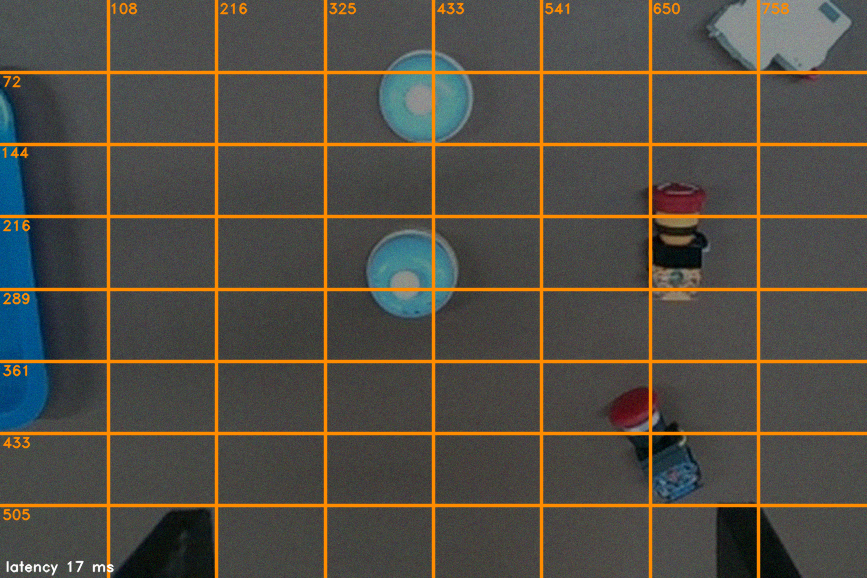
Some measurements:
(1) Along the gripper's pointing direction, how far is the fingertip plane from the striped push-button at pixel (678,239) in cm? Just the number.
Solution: 41.7
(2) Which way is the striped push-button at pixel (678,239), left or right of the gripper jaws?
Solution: right
